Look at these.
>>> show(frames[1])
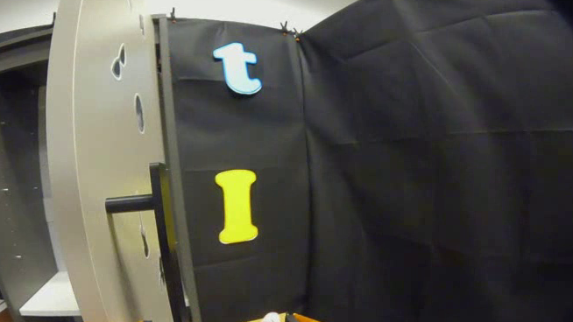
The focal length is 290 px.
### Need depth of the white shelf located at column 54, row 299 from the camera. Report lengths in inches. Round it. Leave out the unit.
14

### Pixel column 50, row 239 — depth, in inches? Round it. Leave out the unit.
21

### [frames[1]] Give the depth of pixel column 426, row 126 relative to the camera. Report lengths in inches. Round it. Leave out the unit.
31

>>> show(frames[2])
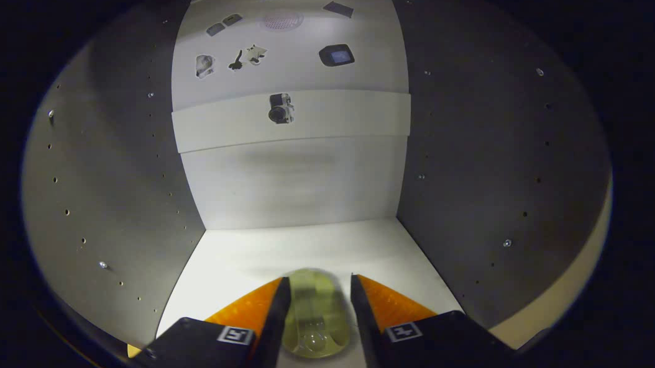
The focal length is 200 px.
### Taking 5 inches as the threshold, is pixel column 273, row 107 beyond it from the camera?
yes

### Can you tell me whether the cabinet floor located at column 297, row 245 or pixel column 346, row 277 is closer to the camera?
pixel column 346, row 277

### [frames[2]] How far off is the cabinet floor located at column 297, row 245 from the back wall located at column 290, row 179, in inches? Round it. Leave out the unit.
4

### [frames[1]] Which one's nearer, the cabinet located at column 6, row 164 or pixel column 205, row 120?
cabinet located at column 6, row 164

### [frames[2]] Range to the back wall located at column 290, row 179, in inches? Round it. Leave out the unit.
11

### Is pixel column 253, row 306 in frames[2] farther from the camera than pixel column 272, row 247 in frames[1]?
no

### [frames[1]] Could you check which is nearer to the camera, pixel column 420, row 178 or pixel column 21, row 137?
pixel column 21, row 137

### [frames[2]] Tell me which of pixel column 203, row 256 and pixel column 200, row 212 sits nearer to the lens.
pixel column 203, row 256

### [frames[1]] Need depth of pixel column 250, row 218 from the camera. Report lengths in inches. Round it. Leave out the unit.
44

